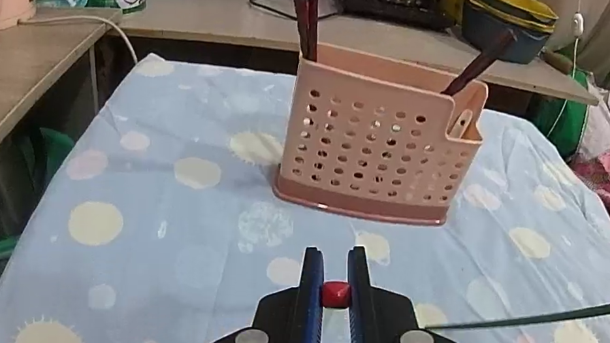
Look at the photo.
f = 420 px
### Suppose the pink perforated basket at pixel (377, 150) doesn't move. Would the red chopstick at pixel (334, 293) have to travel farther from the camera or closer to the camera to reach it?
farther

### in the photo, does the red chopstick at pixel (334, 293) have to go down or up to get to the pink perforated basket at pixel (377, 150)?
up

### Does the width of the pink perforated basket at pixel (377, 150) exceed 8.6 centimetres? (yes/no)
Yes.

